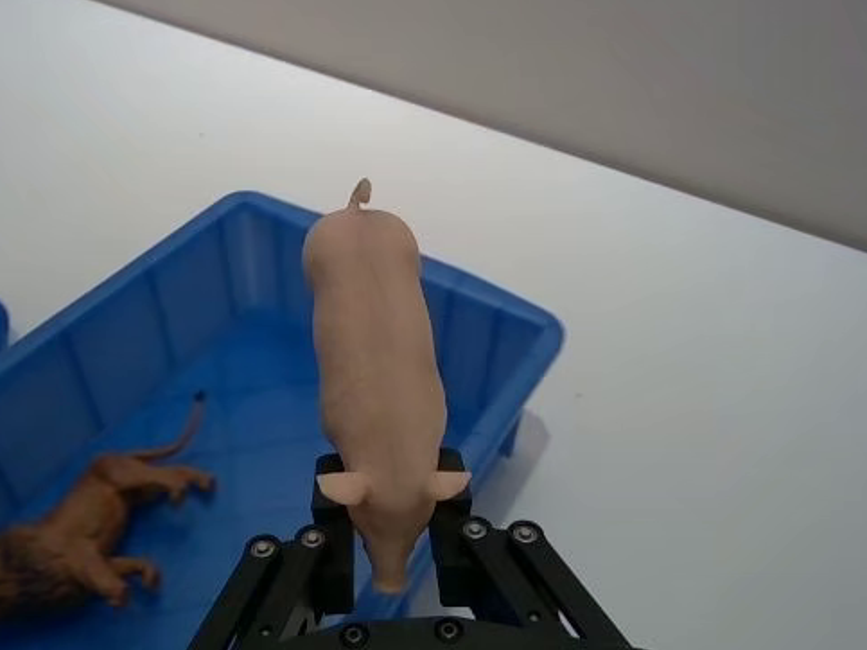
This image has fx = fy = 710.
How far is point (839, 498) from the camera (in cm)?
31.6
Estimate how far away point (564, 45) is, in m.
0.498
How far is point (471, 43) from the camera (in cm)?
53.4
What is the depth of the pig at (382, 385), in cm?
16.9
